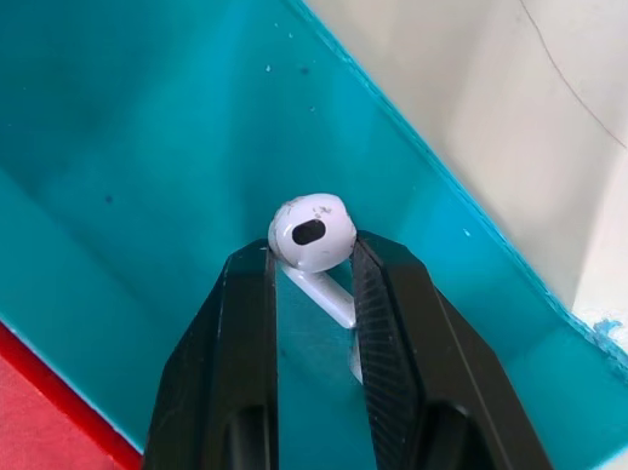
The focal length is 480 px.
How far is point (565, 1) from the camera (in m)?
0.100
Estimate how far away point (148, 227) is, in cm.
10.6
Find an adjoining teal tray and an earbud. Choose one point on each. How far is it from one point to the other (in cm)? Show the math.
Adjoining teal tray: pixel (147, 41), depth ≈ 9.8 cm
Earbud: pixel (310, 229), depth ≈ 9.2 cm
Offset across the image ≈ 5.1 cm
Depth offset = 9.8 - 9.2 = 0.6 cm
Straight-line distance = √(offset across the image² + depth offset²) = √(5.1² + 0.6²) = 5.1 cm
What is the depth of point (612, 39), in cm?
10.1
